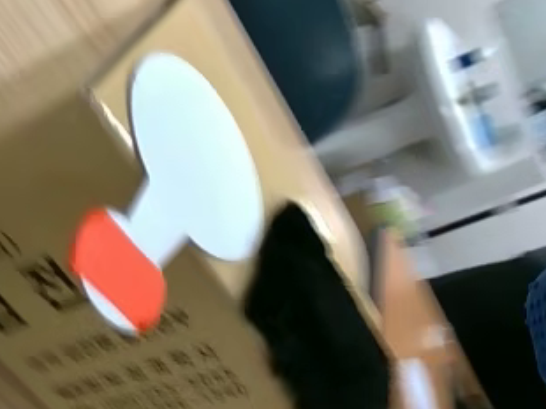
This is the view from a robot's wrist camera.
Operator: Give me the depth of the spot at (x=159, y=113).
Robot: ~0.7 ft.
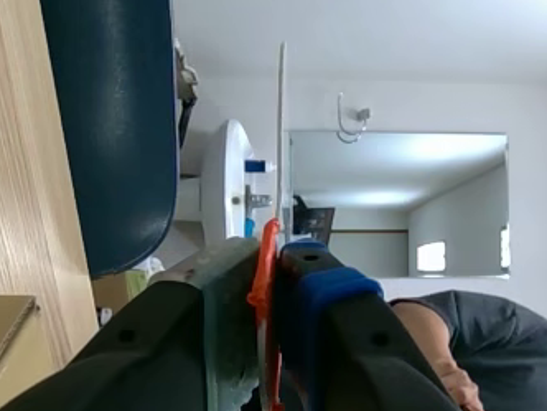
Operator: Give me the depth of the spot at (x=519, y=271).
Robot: ~8.7 ft.
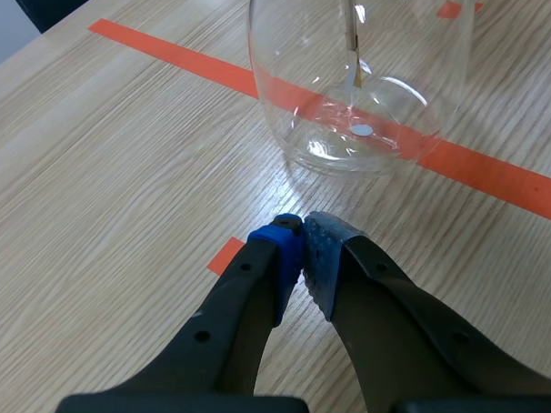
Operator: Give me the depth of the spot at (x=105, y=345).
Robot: ~0.5 ft.
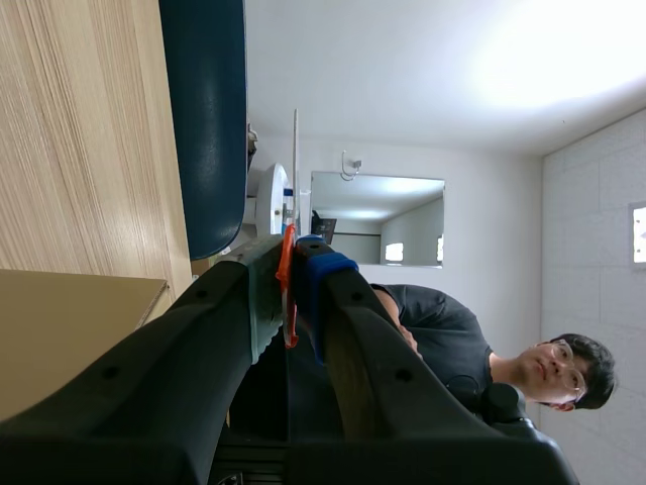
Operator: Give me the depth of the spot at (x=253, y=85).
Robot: ~6.7 ft.
